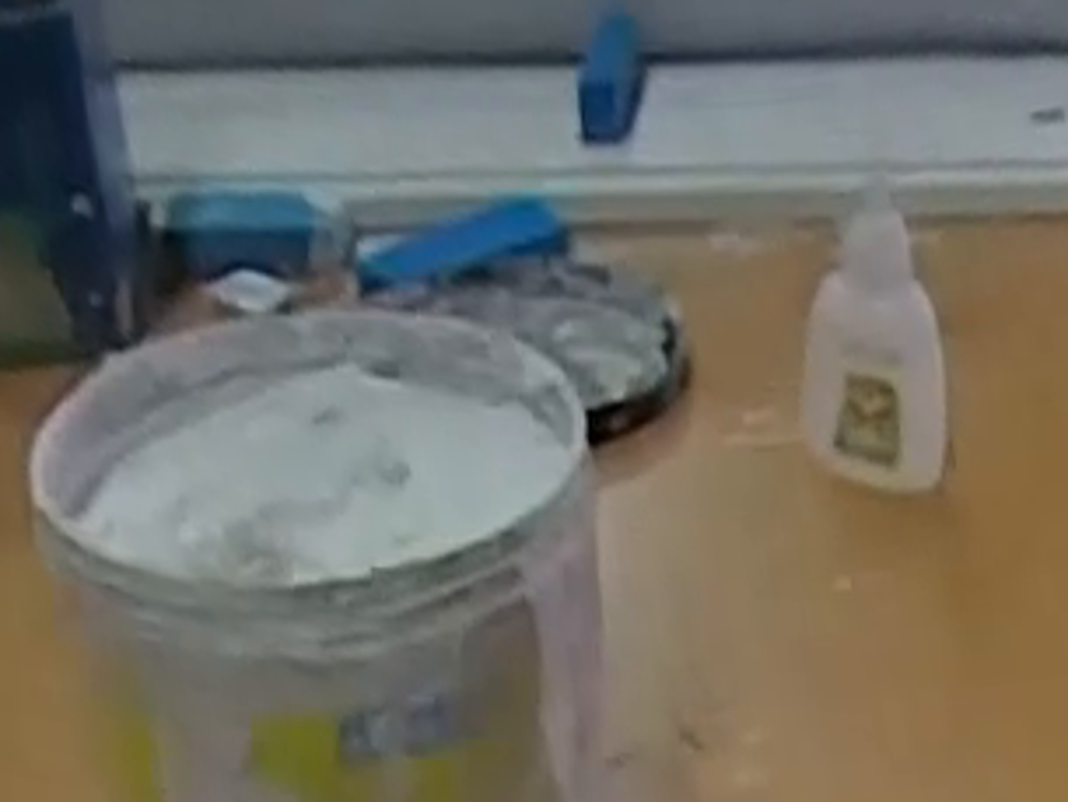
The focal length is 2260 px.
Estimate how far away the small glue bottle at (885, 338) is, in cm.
60.5
